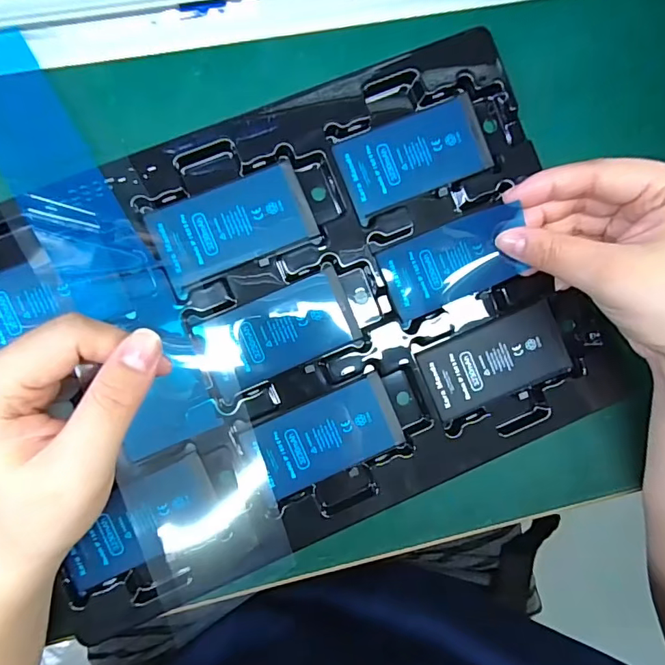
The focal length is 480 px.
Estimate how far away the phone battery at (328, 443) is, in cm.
26.6
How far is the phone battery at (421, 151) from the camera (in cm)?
26.7
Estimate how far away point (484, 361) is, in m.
0.275
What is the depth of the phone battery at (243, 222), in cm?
25.9
